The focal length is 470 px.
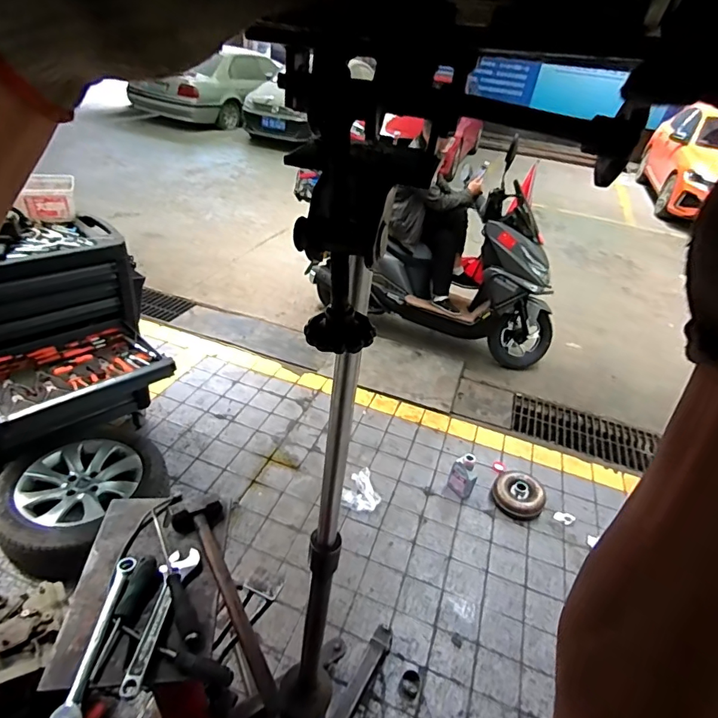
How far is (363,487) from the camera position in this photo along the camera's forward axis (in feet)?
6.98

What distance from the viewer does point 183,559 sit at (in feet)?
2.73

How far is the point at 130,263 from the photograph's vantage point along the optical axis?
1.86 metres

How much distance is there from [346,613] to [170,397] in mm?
1488

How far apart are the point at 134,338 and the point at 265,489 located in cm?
85.6

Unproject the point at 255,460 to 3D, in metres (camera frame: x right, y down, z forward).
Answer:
(-0.498, 0.491, 2.200)

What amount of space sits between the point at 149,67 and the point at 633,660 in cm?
34.8

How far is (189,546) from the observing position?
2.832 ft

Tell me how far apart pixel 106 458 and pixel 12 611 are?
69.5cm

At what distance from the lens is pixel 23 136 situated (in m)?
0.19

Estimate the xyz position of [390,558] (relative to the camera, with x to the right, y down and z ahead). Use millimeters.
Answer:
(127, 811, 1872)

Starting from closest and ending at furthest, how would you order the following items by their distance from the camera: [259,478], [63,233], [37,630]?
[37,630] → [63,233] → [259,478]

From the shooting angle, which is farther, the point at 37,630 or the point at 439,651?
the point at 439,651

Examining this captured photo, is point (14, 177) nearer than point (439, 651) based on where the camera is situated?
Yes

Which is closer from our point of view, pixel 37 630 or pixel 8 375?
pixel 37 630

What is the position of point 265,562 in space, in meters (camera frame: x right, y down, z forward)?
(-0.364, 0.790, 1.760)

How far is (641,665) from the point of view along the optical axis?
23.2 cm

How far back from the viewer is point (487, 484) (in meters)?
2.19

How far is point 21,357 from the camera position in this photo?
1.63 meters

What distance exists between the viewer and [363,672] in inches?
55.80

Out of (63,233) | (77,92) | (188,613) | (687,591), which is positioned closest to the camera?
(77,92)

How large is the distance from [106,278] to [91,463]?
29.04 inches

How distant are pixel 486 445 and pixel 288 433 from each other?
1.07 m
